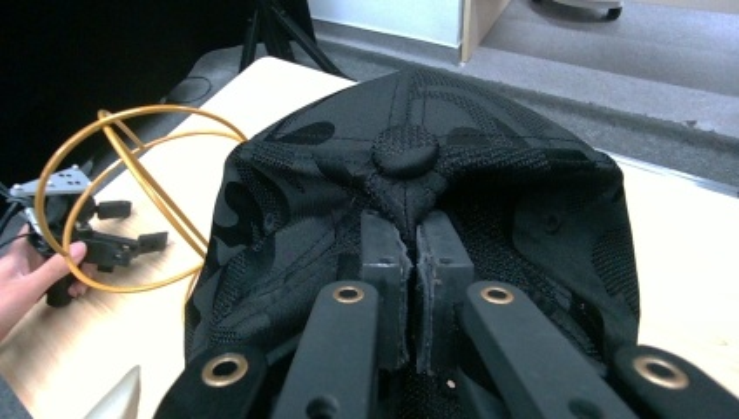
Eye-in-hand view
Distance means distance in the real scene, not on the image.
spatial distance the point at (591, 58) to the point at (720, 68): 0.41 m
distance camera to the point at (591, 58): 1.48 m
the point at (178, 74) vs the point at (23, 149) farther: The point at (178, 74)
line length the point at (178, 74) to the point at (23, 149): 0.59 m
camera-to-point at (607, 48) distance: 1.50 m
the point at (504, 84) depth beyond the point at (96, 313): 1.01 m
the point at (720, 68) z distance from camera: 1.35 m
